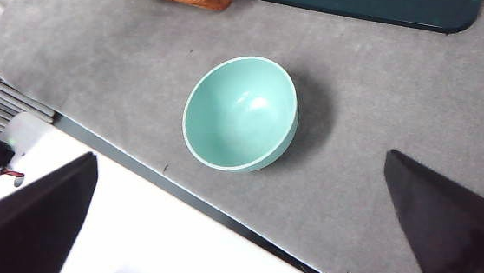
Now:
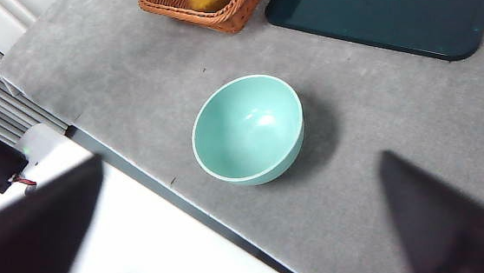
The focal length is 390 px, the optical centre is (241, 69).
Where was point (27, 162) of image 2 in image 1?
[13, 153]
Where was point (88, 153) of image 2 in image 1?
[76, 141]
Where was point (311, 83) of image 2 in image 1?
[304, 61]
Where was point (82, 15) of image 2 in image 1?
out of view
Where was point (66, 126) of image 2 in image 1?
[52, 113]
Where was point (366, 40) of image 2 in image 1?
[359, 14]
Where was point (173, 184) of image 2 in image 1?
[165, 171]
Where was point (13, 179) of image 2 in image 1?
[0, 172]
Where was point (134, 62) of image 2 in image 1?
[118, 44]
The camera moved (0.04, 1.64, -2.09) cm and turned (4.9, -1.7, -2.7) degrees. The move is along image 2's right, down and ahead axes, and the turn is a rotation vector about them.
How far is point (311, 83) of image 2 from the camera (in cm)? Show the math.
Same point in image 1: (304, 61)
Lens distortion: small
With the camera's turn undone = (304, 61) rotated by (-4.9, 1.7, 2.7) degrees = (316, 98)
Parallax in y = 98 - 83 = 15 px
Pixels from centre = 98 - 69 = 29 px
Depth = (focal length * move down - pixels from centre * move ahead) / parallax = (390 * 1.64 - 29 * (-2.09)) / 15 = (639.6 - (-60.61)) / 15 = 700.21 / 15 = 46.7 cm
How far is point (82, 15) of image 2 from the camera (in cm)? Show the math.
Same point in image 1: out of view, so can't triangulate
Depth by eye ≈ 76.5 cm
